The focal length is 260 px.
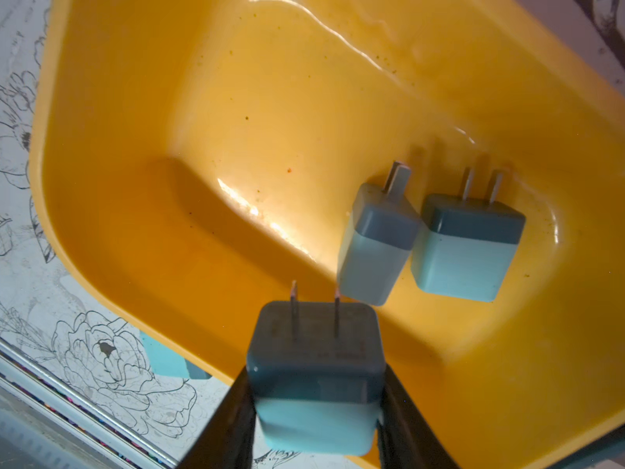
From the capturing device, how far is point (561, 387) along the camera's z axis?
0.394 ft

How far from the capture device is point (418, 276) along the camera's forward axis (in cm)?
13.9

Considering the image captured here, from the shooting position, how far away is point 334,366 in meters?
0.074

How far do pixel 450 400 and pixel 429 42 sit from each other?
0.595ft

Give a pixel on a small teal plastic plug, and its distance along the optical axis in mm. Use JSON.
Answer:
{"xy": [315, 422], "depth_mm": 82}

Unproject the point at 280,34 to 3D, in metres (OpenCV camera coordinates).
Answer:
(-0.016, -0.093, 0.130)

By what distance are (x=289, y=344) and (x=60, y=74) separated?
0.113 meters

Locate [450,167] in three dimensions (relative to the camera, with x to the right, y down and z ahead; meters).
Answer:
(0.074, -0.034, 0.139)

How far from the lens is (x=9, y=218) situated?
0.644 ft

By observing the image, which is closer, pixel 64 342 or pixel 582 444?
pixel 582 444

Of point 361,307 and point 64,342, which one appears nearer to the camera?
point 361,307

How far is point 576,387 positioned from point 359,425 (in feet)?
0.358

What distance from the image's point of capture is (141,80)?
117mm

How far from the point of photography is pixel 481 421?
142mm

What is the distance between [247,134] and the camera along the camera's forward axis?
0.149 metres

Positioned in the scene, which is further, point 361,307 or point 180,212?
point 180,212

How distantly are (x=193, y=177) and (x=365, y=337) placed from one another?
0.135 meters

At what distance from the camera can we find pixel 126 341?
0.223 m
